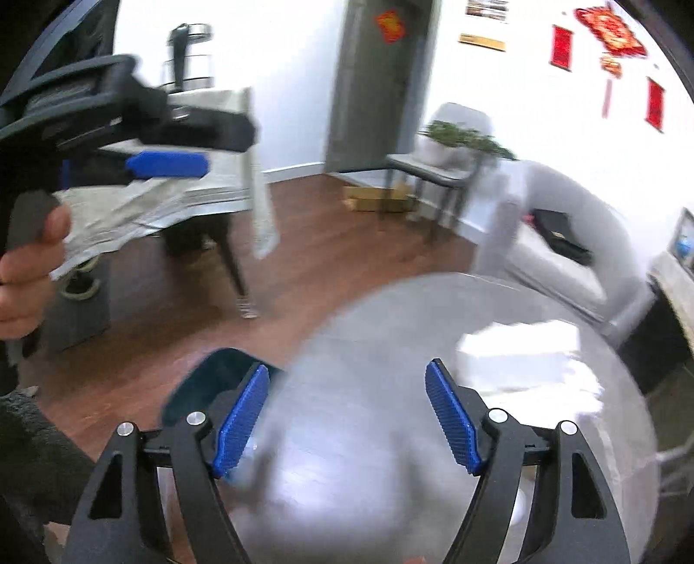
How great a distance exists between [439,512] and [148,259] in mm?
1442

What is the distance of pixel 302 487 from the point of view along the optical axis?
0.412ft

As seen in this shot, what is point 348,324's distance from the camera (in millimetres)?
231

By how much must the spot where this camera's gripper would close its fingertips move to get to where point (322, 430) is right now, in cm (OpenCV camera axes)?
(-1.7, 5.3, 2.8)

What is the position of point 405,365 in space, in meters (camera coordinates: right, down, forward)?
(0.047, 0.058, 0.204)

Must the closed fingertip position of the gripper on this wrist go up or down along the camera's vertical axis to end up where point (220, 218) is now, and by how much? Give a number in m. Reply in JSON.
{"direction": "up", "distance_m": 0.241}

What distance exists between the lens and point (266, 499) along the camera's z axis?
116mm

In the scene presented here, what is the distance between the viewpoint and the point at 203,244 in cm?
113.8

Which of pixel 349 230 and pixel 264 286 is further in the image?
pixel 349 230

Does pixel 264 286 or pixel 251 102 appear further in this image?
pixel 264 286

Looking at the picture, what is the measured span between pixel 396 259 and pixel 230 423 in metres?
1.271

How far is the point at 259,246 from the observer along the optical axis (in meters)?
0.640

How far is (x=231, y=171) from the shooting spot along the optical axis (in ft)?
1.601

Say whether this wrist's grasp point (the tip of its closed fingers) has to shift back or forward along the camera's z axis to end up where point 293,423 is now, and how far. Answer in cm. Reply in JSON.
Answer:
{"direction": "forward", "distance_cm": 2.8}

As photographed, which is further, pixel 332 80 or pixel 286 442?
pixel 332 80

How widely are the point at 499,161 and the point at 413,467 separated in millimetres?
1631

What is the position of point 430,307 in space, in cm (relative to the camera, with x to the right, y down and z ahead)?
(8.4, 1.5, 26.0)

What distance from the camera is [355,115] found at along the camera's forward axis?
2.010 meters

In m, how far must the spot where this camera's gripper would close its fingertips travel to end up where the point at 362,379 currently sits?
0.068

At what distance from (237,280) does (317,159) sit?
1769 mm

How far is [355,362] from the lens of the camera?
20.2cm

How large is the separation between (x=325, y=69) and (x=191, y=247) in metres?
1.727

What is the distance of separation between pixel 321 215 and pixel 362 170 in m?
1.242

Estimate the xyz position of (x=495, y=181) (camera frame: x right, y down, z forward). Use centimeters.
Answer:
(88.0, -66.2, 130.2)

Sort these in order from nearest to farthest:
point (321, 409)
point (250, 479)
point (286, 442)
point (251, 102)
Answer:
point (250, 479) → point (286, 442) → point (321, 409) → point (251, 102)

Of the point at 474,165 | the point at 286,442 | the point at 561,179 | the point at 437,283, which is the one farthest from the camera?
the point at 474,165

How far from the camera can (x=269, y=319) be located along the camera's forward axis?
899 millimetres
